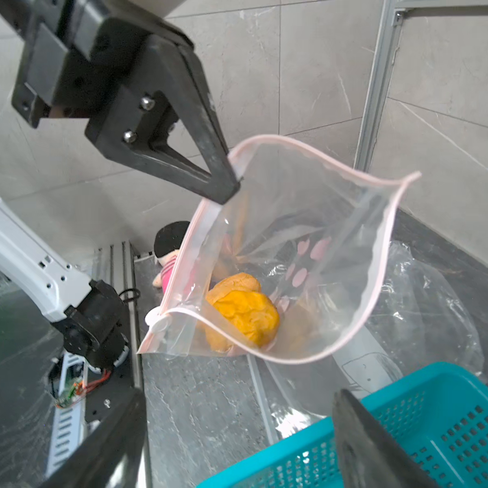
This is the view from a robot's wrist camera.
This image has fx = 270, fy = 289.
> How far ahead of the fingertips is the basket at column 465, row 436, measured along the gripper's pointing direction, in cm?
13.2cm
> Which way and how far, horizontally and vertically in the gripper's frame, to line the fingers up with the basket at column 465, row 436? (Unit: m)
0.257m to the right, 0.241m down
